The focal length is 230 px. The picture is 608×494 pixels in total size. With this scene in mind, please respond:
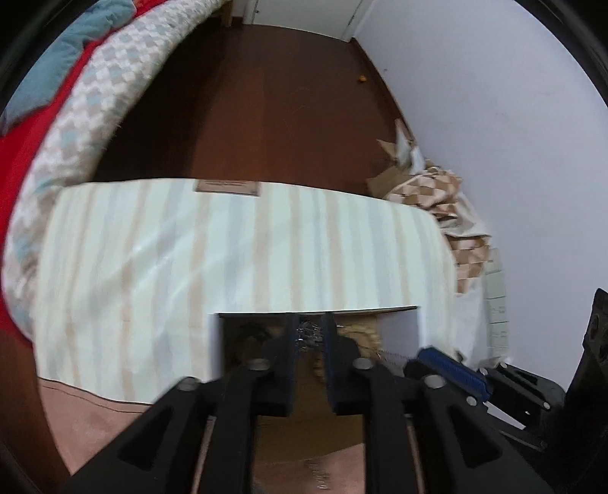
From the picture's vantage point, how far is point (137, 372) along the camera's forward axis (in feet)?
0.538

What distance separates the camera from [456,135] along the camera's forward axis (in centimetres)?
72.6

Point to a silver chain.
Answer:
(309, 336)

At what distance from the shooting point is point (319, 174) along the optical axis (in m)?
0.844

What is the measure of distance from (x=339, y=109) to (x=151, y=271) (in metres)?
1.154

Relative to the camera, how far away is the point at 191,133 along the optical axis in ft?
2.389

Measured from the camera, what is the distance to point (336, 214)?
0.274m

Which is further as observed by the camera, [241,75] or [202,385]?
[241,75]

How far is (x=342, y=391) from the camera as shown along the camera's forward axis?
6.9 cm

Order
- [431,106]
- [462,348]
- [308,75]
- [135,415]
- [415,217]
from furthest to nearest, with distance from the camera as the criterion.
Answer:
[308,75] > [431,106] > [462,348] > [415,217] > [135,415]

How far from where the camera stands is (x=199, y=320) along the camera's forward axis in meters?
0.199

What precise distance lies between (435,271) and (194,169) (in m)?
0.768

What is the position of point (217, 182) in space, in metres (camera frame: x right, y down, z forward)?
(-0.100, -0.086, 0.240)

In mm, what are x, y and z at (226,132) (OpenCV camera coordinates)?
(-308, -489, 774)

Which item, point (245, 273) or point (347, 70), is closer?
point (245, 273)

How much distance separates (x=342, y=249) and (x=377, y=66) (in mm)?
1655

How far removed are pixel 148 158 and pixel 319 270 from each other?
0.807 m

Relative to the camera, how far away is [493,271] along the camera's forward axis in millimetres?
625
